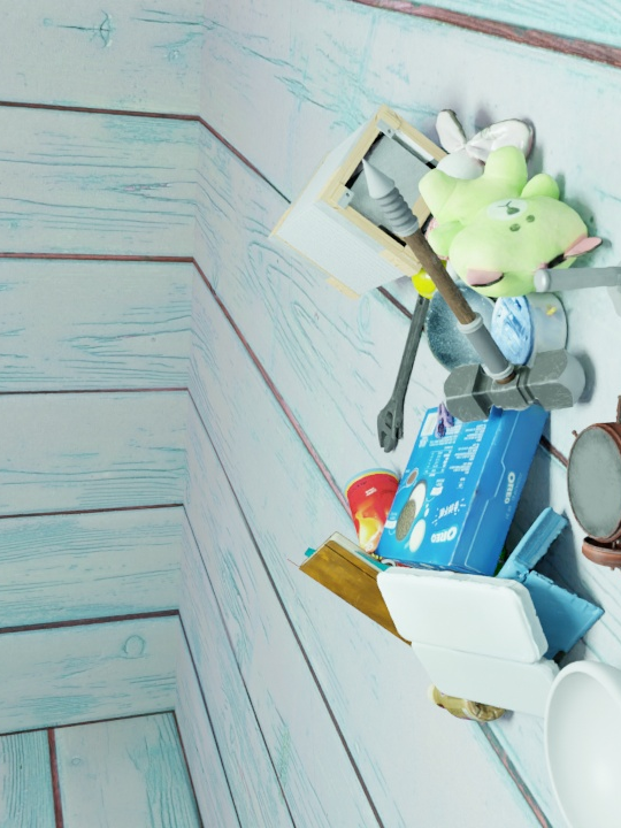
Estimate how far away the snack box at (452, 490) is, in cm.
119.7
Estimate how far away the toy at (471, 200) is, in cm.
119.3
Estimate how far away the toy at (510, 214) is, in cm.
107.3
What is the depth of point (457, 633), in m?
1.092
